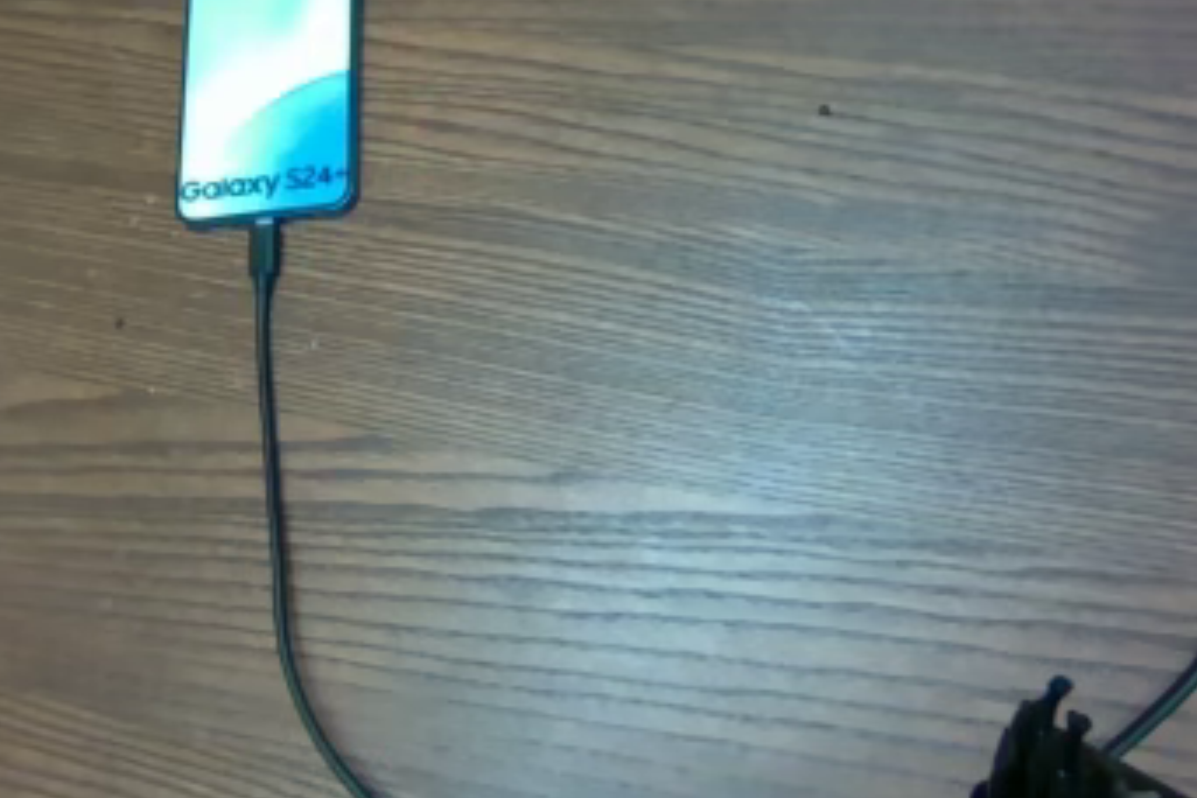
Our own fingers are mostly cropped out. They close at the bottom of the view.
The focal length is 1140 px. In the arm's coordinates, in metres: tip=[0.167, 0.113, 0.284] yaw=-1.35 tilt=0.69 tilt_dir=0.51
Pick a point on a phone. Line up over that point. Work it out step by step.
Phone: at (274, 36)
Where the gripper would land: (647, 662)
Error right in the picture ≈ -0.140 m
Error up in the picture ≈ 0.245 m
Picture right, in the arm's axes = (cos(yaw), sin(yaw)) = (cos(-1.35), sin(-1.35)) = (0.219, -0.976)
Picture up, in the arm's axes = (-sin(yaw), cos(yaw)) = (0.976, 0.219)
Move = error right × picture right + error up × picture up = -0.140 × (0.219, -0.976) + 0.245 × (0.976, 0.219) = (0.208, 0.190) m
Target = tip + move = (0.167, 0.113) + (0.208, 0.190) = (0.375, 0.303) m
Length of the move = √(0.208² + 0.190²) = 0.282 m
Already lined up (within 0.02 m)? 0.282 ≥ 0.02, so no
